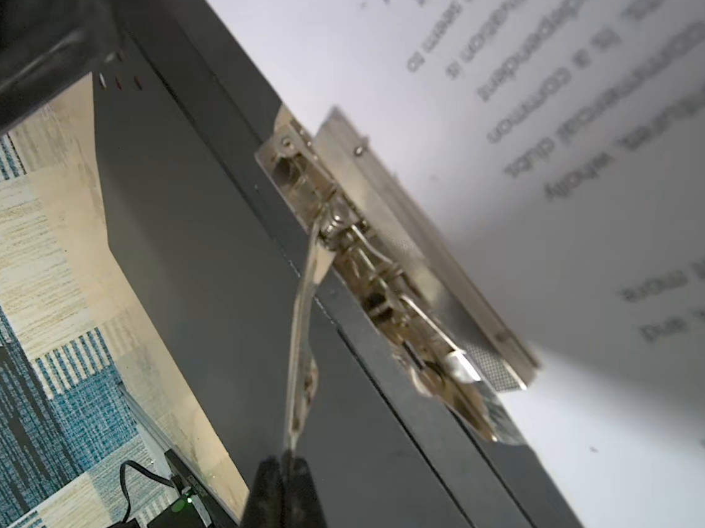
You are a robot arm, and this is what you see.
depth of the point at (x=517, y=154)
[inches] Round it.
I'd say 3 in.

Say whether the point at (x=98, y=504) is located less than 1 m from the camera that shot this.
yes

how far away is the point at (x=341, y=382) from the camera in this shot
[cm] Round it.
16 cm, roughly.

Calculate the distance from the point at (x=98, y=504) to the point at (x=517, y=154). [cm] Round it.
~88 cm

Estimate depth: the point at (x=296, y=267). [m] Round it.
Maybe 0.15 m.

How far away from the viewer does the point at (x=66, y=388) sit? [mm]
Close to 631 mm.

